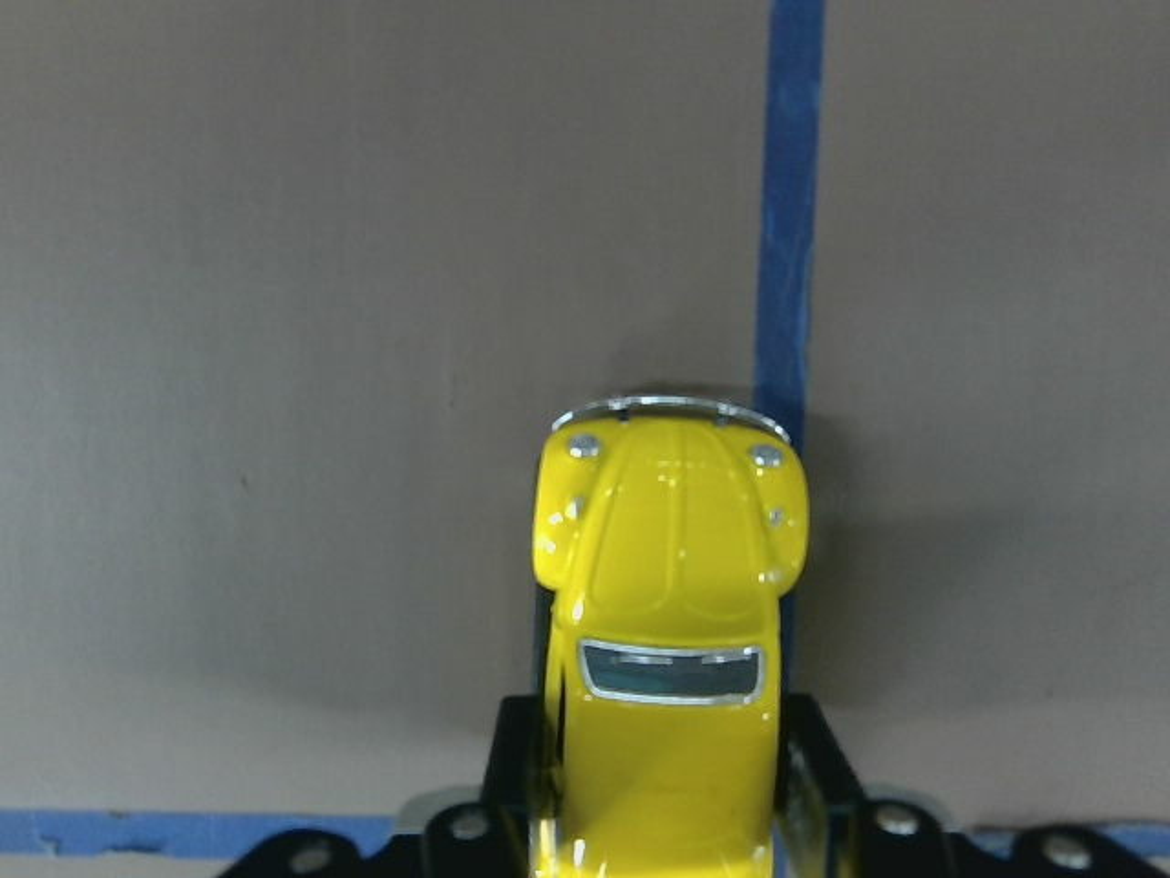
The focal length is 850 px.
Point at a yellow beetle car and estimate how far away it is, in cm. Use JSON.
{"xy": [671, 498], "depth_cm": 14.3}
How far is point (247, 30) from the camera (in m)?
0.152
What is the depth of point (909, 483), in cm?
16.6
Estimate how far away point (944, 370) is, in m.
0.162
